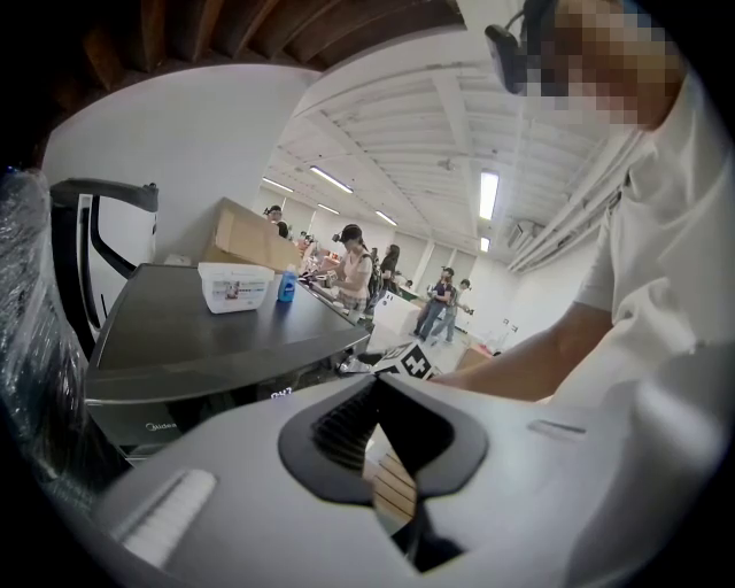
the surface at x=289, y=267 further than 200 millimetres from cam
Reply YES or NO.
YES
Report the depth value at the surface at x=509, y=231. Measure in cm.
Approx. 284.8 centimetres
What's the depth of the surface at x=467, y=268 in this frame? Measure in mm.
Approx. 4357 millimetres
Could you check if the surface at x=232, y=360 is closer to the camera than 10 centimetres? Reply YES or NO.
NO
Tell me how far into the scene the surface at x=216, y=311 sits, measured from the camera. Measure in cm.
Approx. 30.0 centimetres
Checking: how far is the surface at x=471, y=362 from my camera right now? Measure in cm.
Approx. 221.3 centimetres
